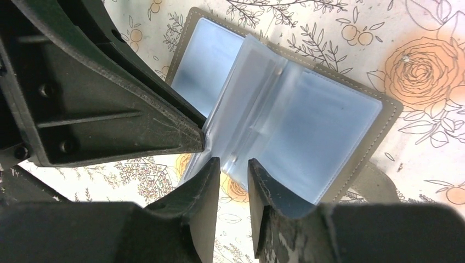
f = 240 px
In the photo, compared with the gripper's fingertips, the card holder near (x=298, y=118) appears higher.
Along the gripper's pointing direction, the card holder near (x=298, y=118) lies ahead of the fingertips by 3 centimetres.
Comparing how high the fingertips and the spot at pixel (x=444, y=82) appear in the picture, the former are lower.
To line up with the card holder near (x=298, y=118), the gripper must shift right.
